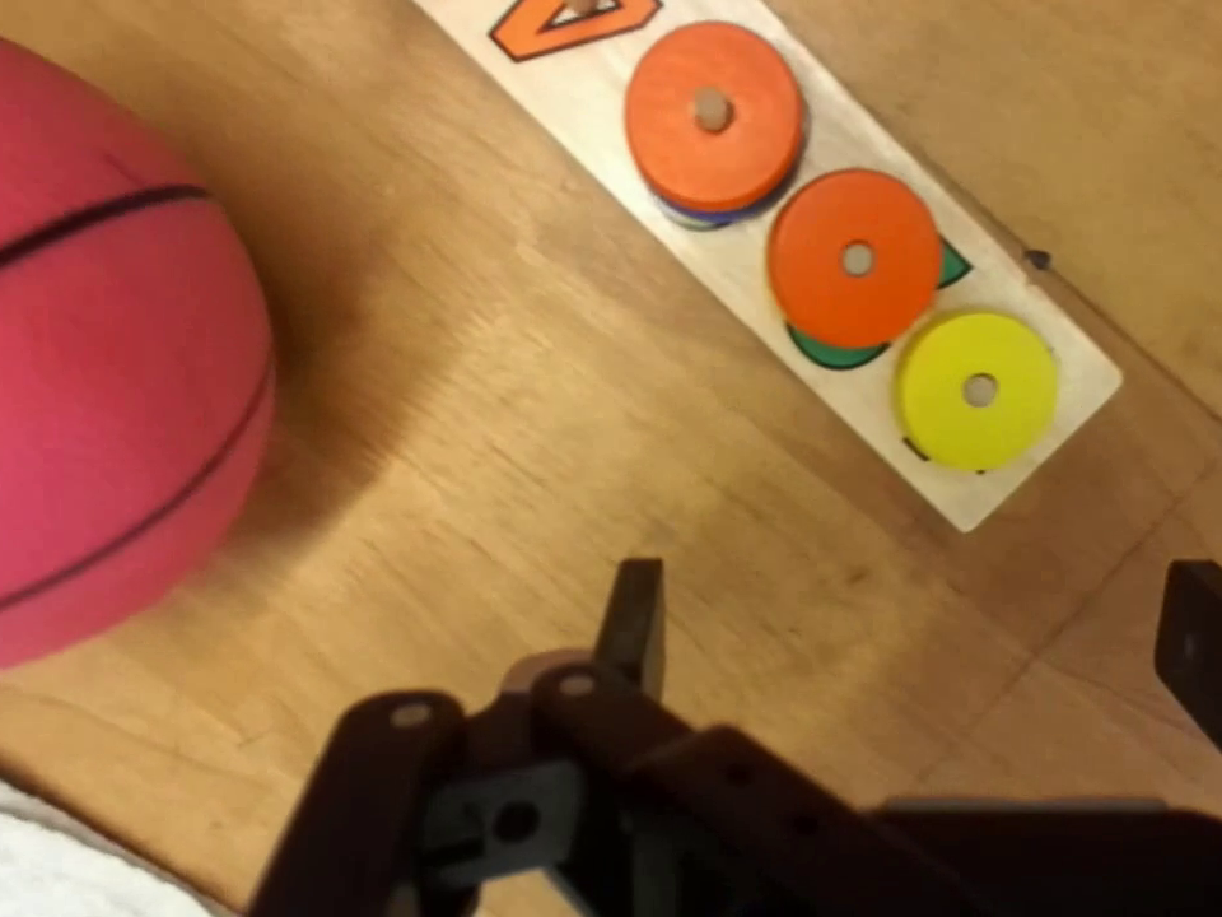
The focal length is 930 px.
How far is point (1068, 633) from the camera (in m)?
0.244
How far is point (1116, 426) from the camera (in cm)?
23.4
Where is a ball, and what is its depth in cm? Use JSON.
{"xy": [87, 368], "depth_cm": 15.1}
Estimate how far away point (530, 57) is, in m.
0.208
